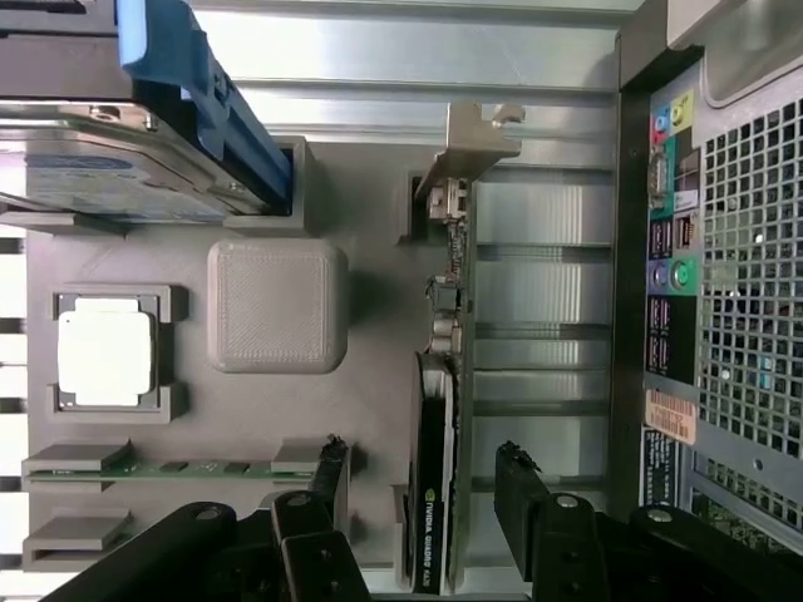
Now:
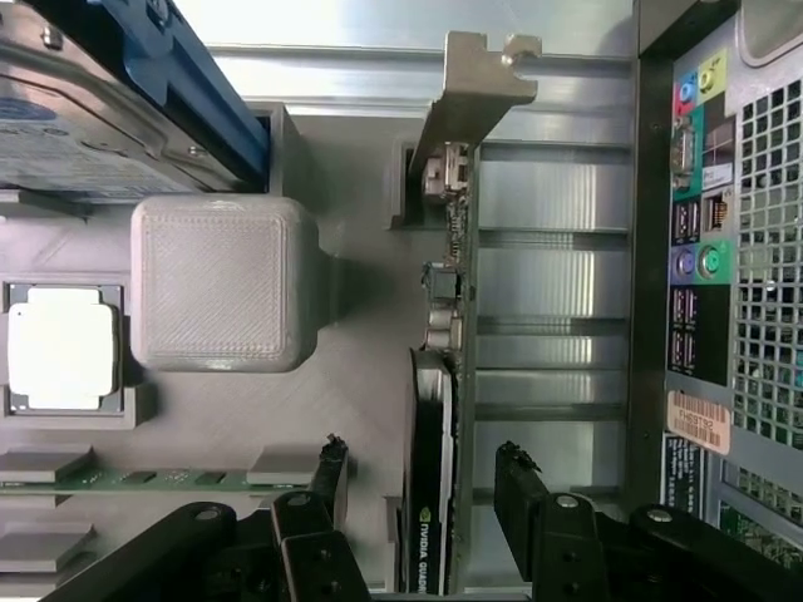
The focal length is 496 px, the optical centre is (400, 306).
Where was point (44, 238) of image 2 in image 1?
[87, 253]
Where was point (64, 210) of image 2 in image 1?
[108, 229]
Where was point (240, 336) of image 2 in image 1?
[292, 347]
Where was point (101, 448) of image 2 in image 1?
[138, 440]
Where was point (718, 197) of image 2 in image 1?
[687, 218]
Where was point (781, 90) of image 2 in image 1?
[735, 130]
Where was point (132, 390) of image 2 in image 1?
[167, 389]
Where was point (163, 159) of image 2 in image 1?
[207, 193]
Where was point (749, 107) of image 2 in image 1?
[711, 142]
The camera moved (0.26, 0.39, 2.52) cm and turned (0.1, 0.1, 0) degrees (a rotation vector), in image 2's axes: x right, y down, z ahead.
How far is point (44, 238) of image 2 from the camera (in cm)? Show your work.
Same point in image 1: (87, 253)
Lens distortion: small
Corrected for the turn = (87, 253) rotated by (-0.1, -0.1, 0) degrees = (86, 254)
Parallax in x = 86 − 44 = 42 px
Pixels from centre = 86 − 400 = -314 px
Depth = (focal length × move right − pixels from centre × move ahead) ÷ parallax = (496 × 0.26 − (-314) × 2.52) ÷ 42 = (128.96 − (-791.28)) ÷ 42 = 920.24 ÷ 42 = 21.9 cm
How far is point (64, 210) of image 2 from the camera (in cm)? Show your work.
Same point in image 1: (108, 229)
Lens distortion: small
Corrected for the turn = (108, 229) rotated by (-0.1, -0.1, 0) degrees = (107, 230)
Parallax in x = 107 − 64 = 43 px
Pixels from centre = 107 − 400 = -293 px
Depth = (focal length × move right − pixels from centre × move ahead) ÷ parallax = (496 × 0.26 − (-293) × 2.52) ÷ 43 = (128.96 − (-738.36)) ÷ 43 = 867.32 ÷ 43 = 20.2 cm
